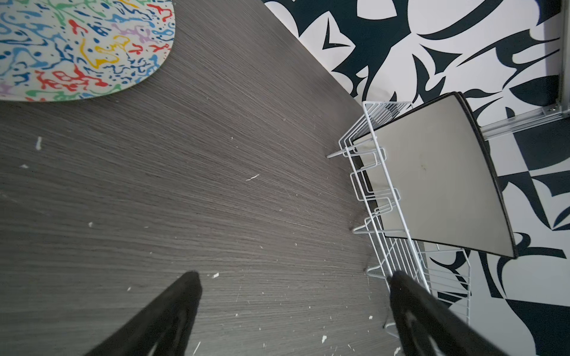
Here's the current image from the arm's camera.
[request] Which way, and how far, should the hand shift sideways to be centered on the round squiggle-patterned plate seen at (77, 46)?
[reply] Best guess: 187 mm left.
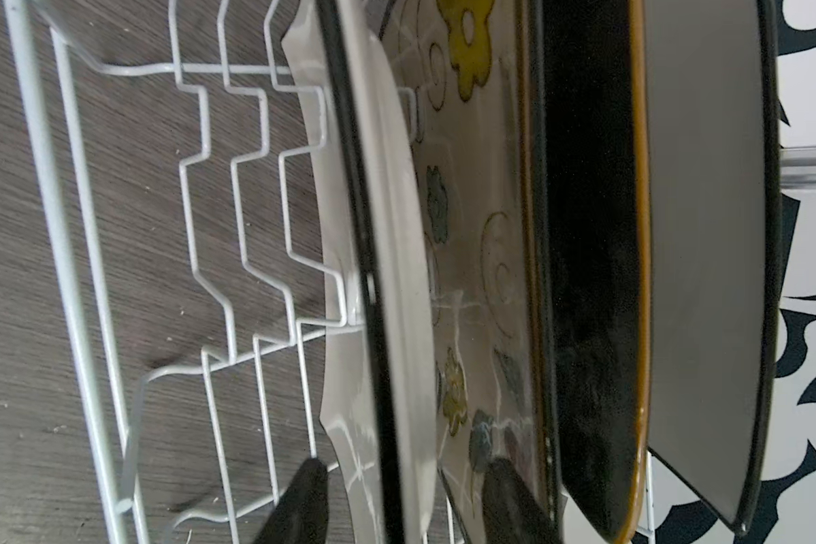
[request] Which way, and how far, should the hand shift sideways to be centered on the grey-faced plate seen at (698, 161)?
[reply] Best guess: 111 mm right.
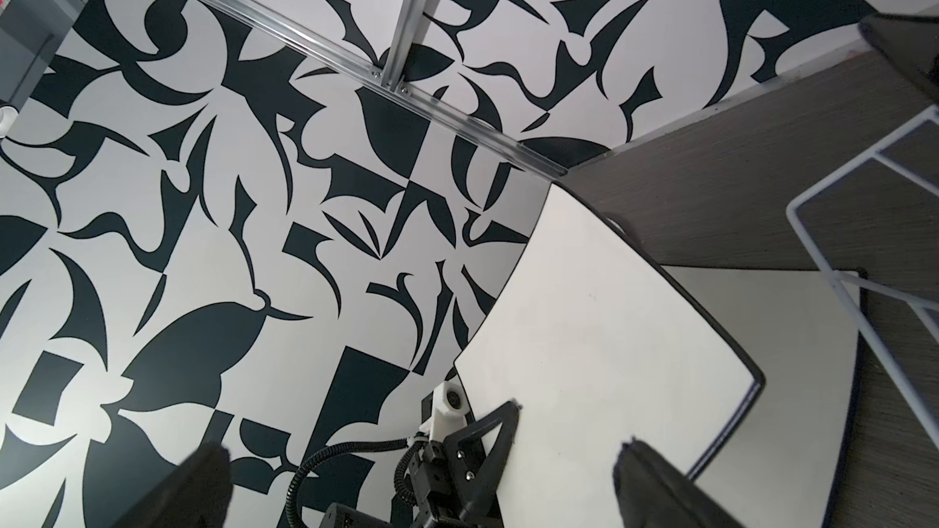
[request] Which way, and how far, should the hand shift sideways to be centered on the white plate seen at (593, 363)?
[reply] Best guess: 121 mm right.
